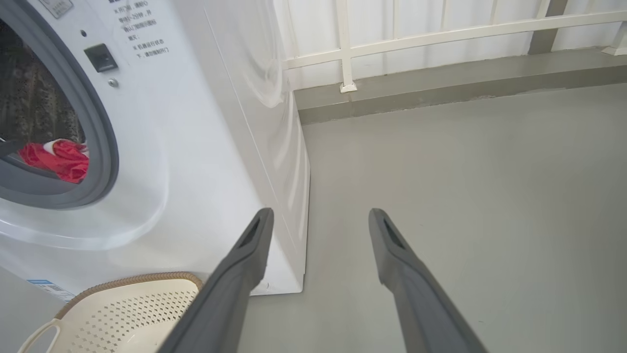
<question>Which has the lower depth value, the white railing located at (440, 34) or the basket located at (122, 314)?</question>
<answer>The basket.</answer>
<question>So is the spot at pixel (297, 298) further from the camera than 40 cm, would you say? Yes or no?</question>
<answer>Yes.</answer>
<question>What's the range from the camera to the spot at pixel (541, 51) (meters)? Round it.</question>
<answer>1.11 m.</answer>
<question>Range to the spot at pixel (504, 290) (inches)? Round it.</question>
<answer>18 in.</answer>
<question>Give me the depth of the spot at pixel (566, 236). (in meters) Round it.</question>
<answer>0.50 m.</answer>
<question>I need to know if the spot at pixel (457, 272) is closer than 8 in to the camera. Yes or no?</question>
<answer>No.</answer>
